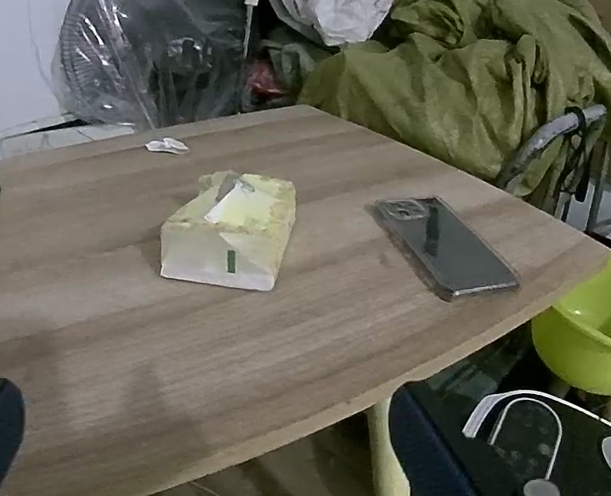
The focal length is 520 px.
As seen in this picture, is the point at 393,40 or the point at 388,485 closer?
the point at 388,485

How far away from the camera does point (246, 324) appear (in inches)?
14.32

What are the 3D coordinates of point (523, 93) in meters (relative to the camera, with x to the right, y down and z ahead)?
(0.340, -0.228, 0.718)

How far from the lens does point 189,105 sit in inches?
35.95

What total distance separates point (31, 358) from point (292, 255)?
0.761ft

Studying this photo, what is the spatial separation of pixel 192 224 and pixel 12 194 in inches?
11.86

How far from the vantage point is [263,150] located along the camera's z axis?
0.68 metres

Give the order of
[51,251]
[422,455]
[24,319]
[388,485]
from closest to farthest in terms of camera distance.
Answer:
[422,455]
[24,319]
[51,251]
[388,485]

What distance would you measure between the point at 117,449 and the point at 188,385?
0.209 ft

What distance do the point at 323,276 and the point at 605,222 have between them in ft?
5.47

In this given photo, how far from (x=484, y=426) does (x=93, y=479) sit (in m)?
0.69

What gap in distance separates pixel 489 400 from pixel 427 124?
1.531 ft

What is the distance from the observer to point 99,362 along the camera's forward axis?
31.8cm

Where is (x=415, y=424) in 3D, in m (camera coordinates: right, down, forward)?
(0.024, 0.037, 0.104)

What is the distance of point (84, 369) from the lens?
31.0 cm

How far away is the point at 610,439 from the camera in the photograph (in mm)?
748

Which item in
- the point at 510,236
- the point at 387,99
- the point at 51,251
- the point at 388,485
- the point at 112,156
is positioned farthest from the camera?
the point at 387,99

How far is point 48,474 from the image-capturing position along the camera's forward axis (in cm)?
23.5

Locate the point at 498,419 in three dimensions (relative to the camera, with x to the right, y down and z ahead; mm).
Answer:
(321, 272, 770)

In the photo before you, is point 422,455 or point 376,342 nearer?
point 422,455

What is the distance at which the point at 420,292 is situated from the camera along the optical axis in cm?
40.5

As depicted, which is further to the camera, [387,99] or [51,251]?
[387,99]

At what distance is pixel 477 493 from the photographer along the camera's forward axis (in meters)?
0.08
